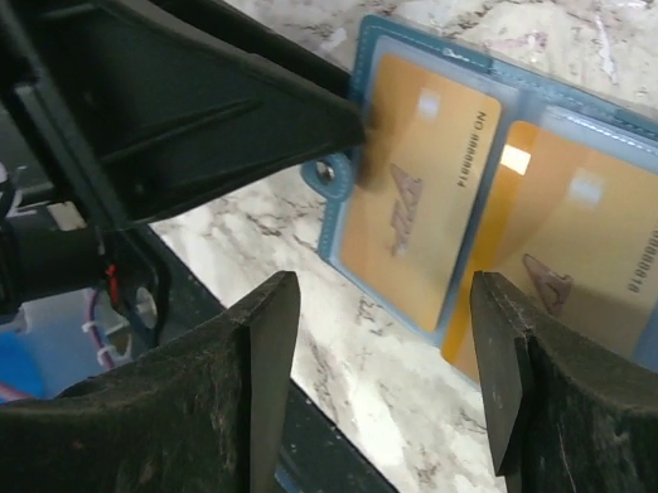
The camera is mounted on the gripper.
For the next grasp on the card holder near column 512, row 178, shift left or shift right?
Right

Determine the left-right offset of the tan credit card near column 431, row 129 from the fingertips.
1.4 centimetres to the right

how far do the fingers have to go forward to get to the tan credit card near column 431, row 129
5.6 centimetres

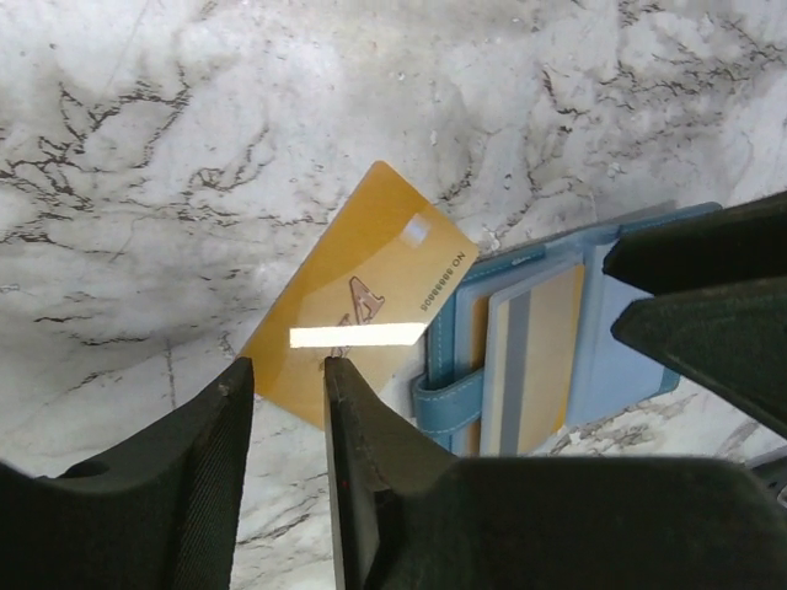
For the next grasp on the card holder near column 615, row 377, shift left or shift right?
Right

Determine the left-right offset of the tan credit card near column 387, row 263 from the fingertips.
3.2 centimetres to the right

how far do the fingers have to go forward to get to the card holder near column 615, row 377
5.3 centimetres

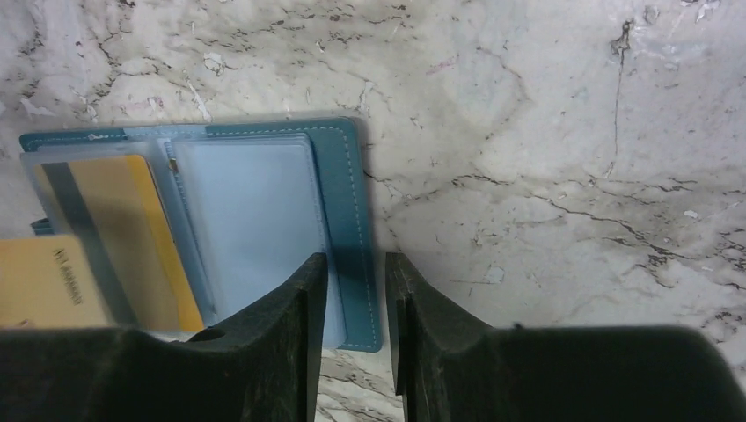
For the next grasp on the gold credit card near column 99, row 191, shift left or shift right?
Left

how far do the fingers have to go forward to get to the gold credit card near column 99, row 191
2.6 centimetres

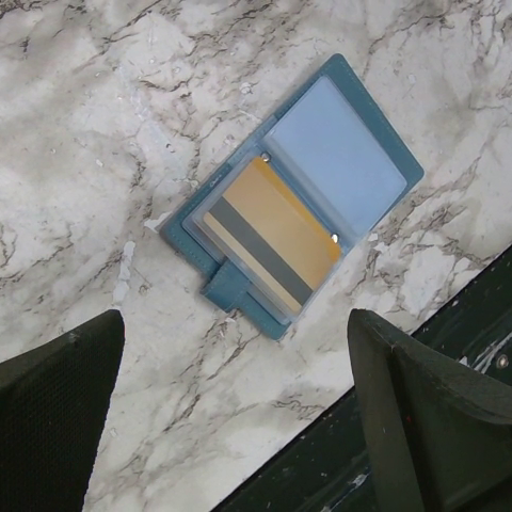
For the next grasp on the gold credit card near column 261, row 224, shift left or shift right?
Right

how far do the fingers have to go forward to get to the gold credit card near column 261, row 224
11.3 centimetres

